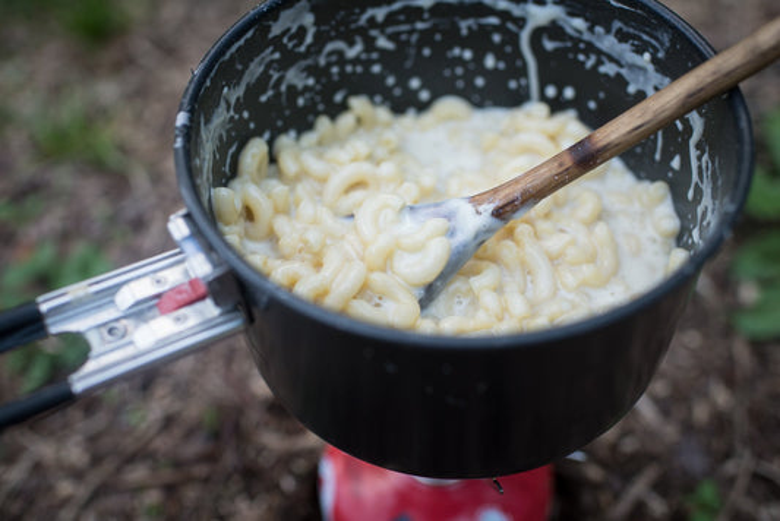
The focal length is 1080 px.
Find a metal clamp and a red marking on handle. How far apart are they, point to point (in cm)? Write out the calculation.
Metal clamp: at (147, 309), depth ≈ 31.9 cm
Red marking on handle: at (182, 296), depth ≈ 31.7 cm
Offset across the image ≈ 1.1 cm
Depth offset = 31.9 - 31.7 = 0.2 cm
Distance = sqrt(offset across the image^2 + depth offset^2) = sqrt(1.1^2 + 0.2^2) = 1.1 cm
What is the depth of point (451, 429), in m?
0.309
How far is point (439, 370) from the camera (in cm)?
28.8
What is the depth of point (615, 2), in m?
0.376
